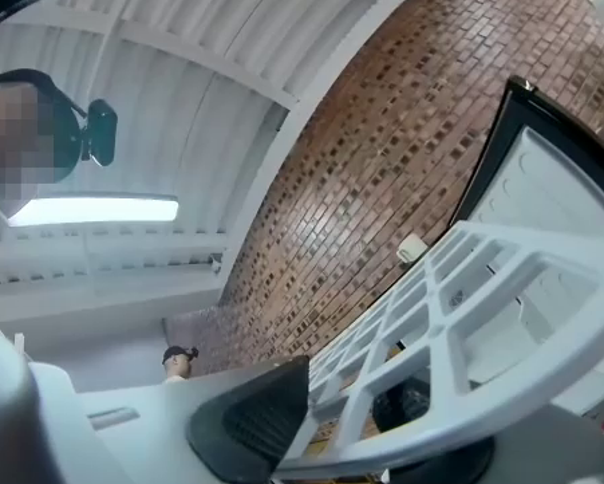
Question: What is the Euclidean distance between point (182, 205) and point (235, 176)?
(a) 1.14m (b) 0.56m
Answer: (b) 0.56m

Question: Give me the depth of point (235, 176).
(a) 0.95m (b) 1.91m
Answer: (b) 1.91m

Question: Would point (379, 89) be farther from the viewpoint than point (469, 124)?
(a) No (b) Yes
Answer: (b) Yes

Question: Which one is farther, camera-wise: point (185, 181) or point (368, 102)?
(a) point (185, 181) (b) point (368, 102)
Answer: (a) point (185, 181)

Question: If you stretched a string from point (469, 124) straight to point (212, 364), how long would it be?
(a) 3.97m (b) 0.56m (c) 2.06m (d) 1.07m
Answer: (a) 3.97m

